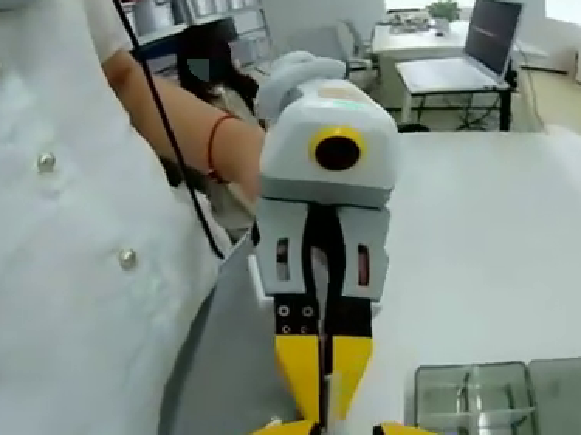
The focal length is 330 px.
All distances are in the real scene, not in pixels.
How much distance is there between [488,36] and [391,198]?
25.33 inches

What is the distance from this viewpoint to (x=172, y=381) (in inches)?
9.23

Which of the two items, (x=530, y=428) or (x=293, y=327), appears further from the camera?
(x=530, y=428)

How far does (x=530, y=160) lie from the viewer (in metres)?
0.57

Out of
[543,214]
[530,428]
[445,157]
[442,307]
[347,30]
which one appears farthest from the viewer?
[347,30]

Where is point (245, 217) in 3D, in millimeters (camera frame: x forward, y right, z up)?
(1251, -172, 3)

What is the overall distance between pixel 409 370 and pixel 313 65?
31.9 centimetres

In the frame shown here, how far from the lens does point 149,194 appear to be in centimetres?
23.3

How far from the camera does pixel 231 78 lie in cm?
127.3

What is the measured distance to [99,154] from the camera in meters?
0.21

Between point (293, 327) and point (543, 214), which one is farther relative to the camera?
point (543, 214)

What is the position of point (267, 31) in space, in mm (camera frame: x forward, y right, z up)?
(3225, -337, 2074)

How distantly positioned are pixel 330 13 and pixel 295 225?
155.28 inches

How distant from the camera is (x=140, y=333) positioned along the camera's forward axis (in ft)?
0.63

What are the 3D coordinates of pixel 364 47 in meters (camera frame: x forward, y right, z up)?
(3.303, 0.739, 1.970)

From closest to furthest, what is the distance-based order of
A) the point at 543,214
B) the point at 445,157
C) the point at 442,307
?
the point at 442,307
the point at 543,214
the point at 445,157

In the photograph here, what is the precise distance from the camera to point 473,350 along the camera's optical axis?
1.013 feet

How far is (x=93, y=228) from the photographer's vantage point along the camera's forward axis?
18.2 centimetres

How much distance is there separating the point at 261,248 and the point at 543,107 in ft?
11.93

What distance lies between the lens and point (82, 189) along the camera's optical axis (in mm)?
185

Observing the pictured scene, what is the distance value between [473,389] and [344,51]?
2927 millimetres

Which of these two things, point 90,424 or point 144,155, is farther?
point 144,155

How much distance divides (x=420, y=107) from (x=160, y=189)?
271.9 cm
